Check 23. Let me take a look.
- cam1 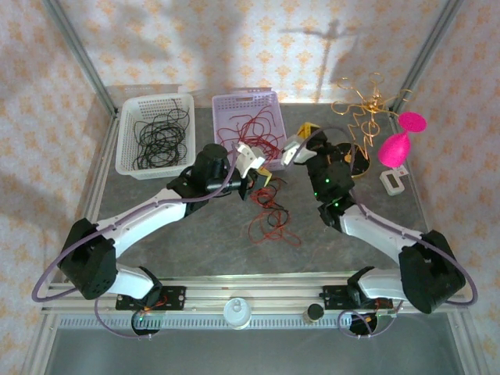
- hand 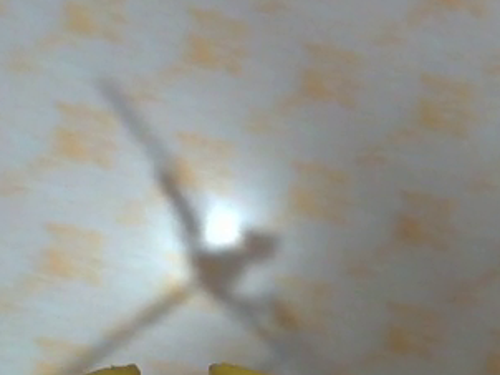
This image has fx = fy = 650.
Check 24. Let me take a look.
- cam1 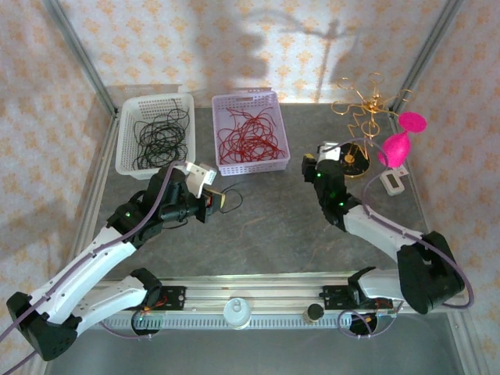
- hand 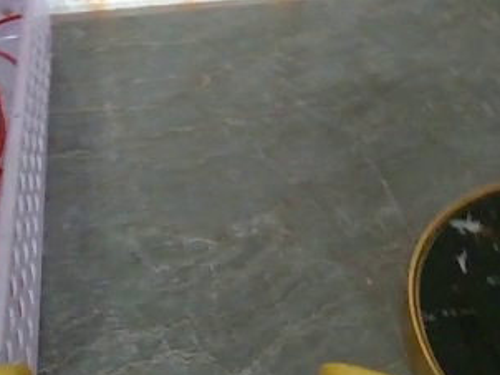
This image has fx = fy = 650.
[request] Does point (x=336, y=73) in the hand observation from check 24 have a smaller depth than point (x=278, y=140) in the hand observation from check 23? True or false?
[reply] True.
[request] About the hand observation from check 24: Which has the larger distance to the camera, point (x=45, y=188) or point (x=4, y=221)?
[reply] point (x=45, y=188)
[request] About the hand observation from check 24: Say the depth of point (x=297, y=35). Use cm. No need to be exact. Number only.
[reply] 46
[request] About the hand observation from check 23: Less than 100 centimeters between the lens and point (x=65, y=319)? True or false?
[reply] True.
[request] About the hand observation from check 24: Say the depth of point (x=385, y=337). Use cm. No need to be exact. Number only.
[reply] 30
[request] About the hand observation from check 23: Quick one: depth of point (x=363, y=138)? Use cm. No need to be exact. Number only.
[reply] 52
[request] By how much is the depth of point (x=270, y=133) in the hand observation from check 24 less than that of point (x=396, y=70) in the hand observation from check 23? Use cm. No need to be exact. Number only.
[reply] 13
